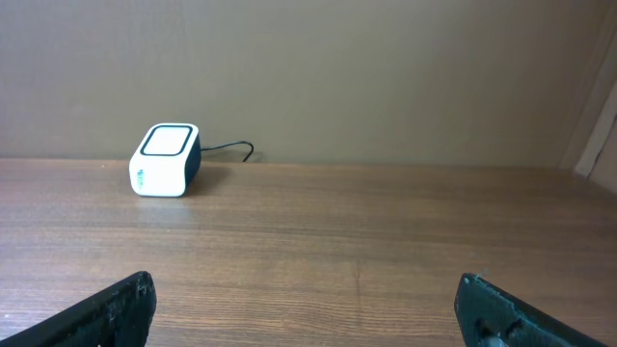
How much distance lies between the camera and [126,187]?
53.1cm

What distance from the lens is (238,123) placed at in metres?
0.614

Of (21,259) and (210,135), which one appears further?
(210,135)

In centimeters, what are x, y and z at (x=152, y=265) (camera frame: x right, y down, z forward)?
(-17.8, 10.9, 36.2)

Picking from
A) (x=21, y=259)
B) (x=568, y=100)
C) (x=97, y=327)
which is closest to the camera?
(x=97, y=327)

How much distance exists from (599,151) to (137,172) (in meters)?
0.827

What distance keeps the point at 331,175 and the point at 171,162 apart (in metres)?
0.275

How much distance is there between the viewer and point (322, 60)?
0.561 m

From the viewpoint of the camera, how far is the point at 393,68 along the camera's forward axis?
1.855ft

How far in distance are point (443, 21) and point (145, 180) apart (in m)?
0.561

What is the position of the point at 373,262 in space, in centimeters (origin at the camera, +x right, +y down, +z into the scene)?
(8.1, 10.8, 37.4)

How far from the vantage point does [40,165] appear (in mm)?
607

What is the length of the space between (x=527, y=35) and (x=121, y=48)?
718mm

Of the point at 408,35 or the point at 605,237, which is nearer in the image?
the point at 605,237

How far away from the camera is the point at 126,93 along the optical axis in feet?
1.948

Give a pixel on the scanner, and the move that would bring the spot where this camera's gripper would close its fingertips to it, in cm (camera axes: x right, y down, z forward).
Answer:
(165, 161), offset (-21.8, -5.2, 39.0)

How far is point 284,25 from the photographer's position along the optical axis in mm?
539

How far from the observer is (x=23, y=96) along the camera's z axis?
599 millimetres
